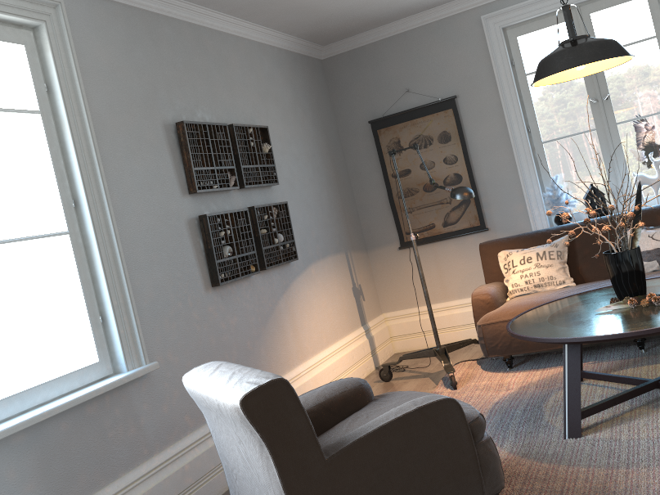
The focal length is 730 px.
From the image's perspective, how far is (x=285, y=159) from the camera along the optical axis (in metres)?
5.30

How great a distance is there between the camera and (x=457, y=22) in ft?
19.1

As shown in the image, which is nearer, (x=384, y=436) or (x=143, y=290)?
(x=384, y=436)

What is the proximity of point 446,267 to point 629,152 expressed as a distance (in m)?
1.70

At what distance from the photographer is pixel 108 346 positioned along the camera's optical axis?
341 centimetres

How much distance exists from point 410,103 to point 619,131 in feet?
5.51

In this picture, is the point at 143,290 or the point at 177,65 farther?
the point at 177,65

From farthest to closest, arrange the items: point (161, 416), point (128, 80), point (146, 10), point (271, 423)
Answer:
1. point (146, 10)
2. point (128, 80)
3. point (161, 416)
4. point (271, 423)

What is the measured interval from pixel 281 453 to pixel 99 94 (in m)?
2.18

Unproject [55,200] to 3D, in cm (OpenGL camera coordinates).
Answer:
(-129, 22, -343)

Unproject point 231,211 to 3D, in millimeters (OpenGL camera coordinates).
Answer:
(-587, 216, -4350)

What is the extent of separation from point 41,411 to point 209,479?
1.15 m

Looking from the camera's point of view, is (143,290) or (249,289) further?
(249,289)

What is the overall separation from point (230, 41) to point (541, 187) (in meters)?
2.70

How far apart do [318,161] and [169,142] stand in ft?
6.40

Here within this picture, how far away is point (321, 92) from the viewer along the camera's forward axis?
6.18 m

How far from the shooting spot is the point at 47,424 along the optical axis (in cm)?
295

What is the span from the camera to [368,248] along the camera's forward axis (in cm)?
637

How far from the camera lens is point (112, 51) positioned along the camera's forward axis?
3.76 m

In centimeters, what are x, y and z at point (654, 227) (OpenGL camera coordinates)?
(213, 13, -470)

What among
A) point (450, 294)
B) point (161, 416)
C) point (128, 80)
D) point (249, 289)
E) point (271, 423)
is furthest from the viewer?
point (450, 294)

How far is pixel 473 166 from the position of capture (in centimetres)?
591

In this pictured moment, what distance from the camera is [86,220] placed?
3376 millimetres
